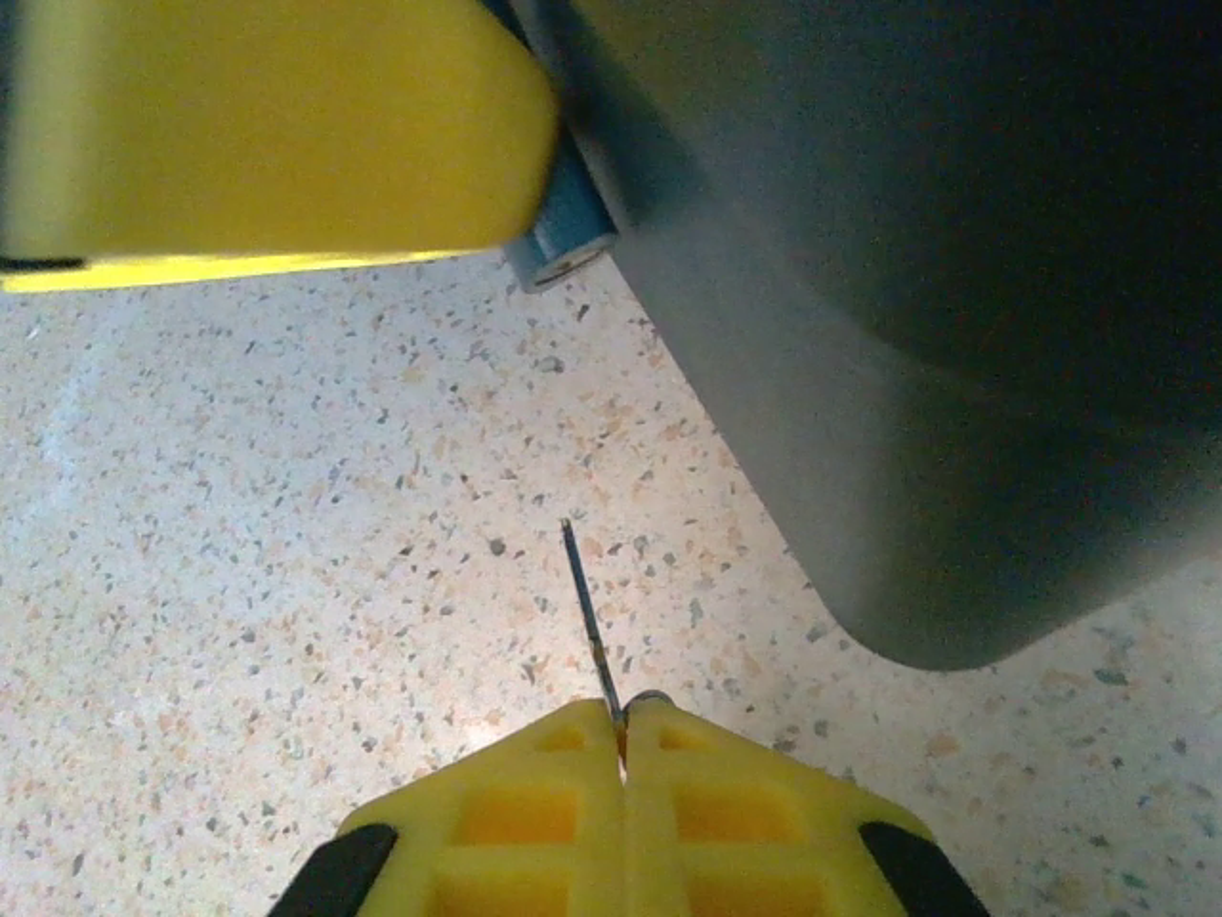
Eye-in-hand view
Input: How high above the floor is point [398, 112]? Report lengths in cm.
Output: 8.0 centimetres
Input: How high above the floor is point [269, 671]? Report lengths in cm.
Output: 0.0 centimetres
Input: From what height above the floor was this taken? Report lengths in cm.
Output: 11.3 centimetres
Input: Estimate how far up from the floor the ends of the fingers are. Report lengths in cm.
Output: 2.6 centimetres
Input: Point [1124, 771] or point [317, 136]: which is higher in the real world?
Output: Point [317, 136]
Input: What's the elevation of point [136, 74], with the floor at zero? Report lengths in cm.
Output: 9.5 centimetres
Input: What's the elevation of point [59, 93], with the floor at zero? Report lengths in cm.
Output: 9.7 centimetres
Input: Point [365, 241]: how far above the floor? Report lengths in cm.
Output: 7.7 centimetres
